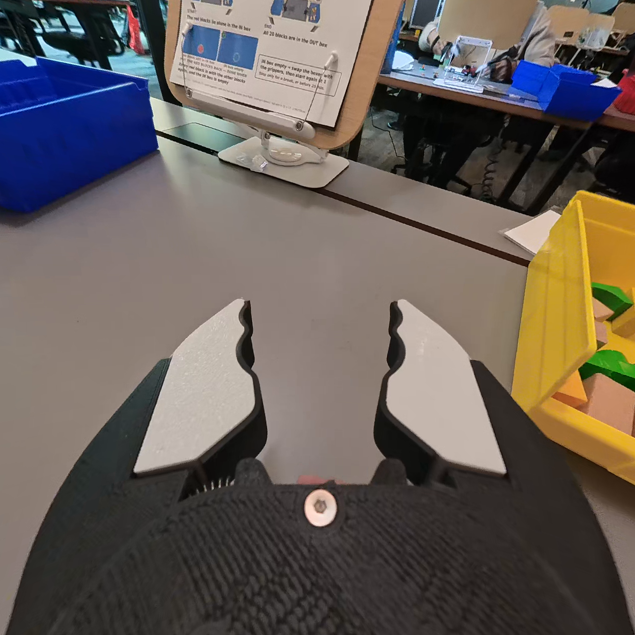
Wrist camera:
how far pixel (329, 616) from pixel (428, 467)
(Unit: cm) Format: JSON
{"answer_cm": 3.6}
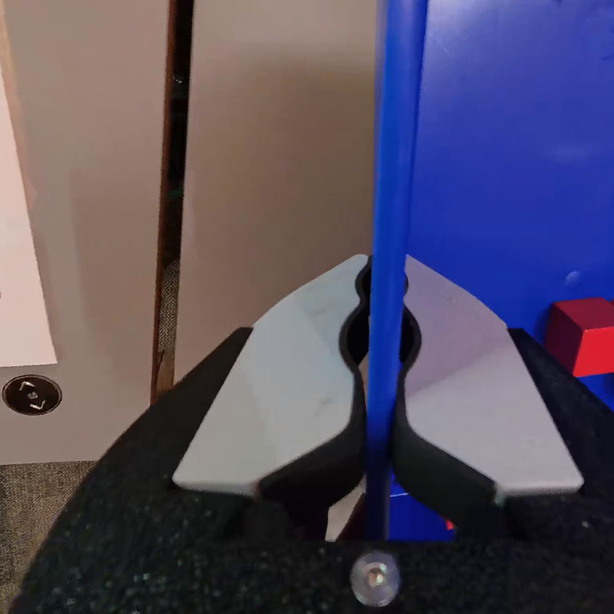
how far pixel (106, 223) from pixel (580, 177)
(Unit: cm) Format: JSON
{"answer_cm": 28.4}
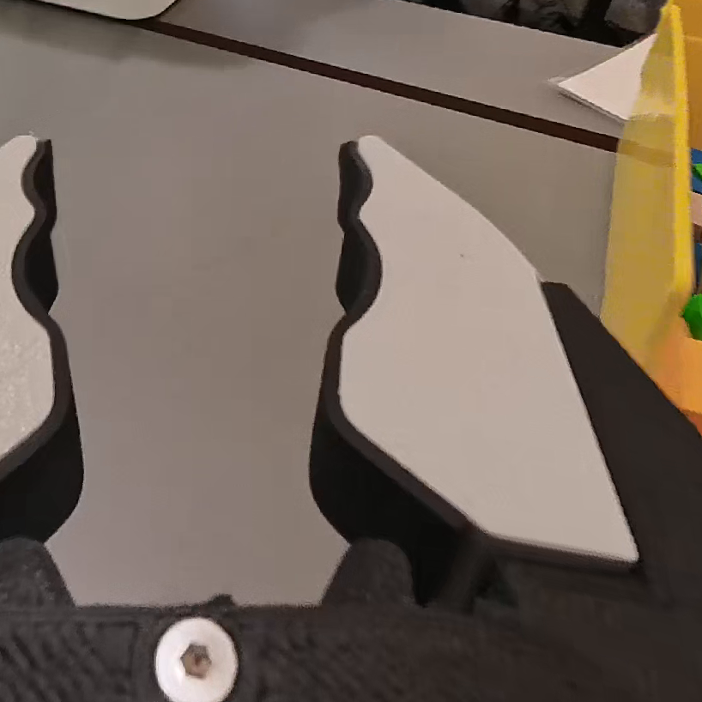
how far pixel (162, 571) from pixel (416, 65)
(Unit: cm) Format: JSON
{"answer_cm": 40.8}
